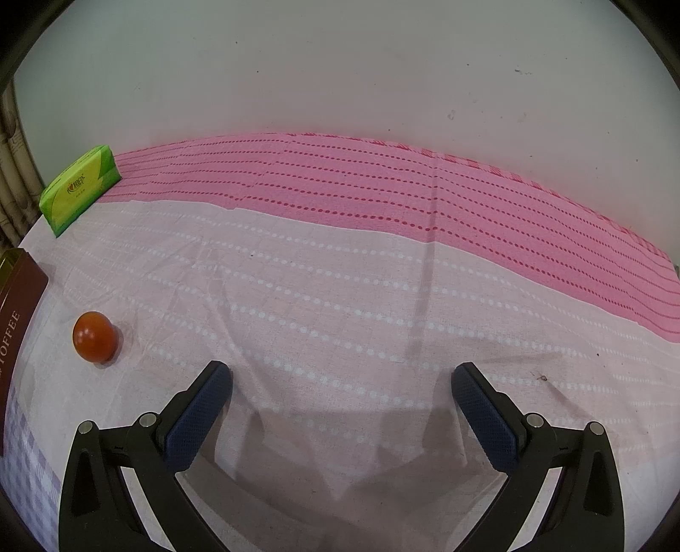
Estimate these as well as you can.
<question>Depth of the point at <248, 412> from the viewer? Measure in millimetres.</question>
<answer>Roughly 101 mm from the viewpoint.</answer>
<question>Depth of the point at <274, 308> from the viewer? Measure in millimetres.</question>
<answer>Roughly 133 mm from the viewpoint.</answer>
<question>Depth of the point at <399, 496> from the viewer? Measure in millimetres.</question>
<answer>Roughly 79 mm from the viewpoint.</answer>
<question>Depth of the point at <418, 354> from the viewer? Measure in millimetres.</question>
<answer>Roughly 117 mm from the viewpoint.</answer>
